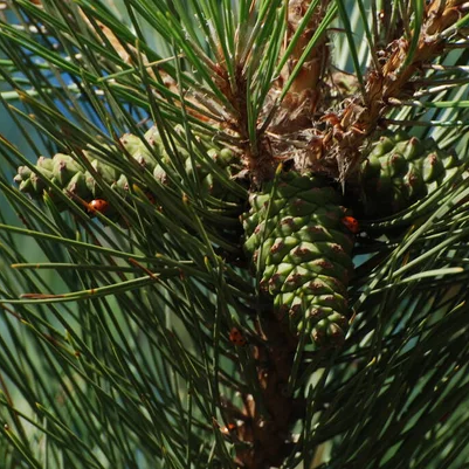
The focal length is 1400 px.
The image puts point x=308, y=82 at a depth of 49.4 centimetres.
Between point x=308, y=82 and point x=371, y=223, the distance is 5.5 centimetres.
Measured in 3D, the distance from the green pine cone at pixel x=119, y=181 to point x=201, y=379 is 7.3 centimetres.
The distance from the camera to the green pine cone at pixel x=119, y=181 is 47.5 centimetres.
The estimated depth of point x=201, y=379 from the camera is 47.9 centimetres.
